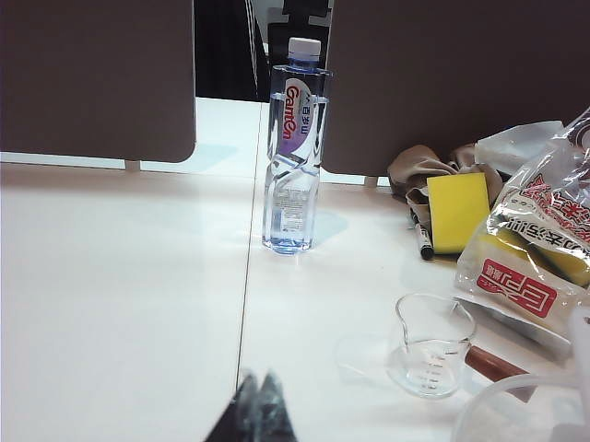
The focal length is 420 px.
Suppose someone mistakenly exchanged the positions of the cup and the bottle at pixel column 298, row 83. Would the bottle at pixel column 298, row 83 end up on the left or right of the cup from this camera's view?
Right
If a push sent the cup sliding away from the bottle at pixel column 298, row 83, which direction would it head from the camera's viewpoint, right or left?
Right
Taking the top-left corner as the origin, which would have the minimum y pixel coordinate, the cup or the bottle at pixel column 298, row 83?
The bottle
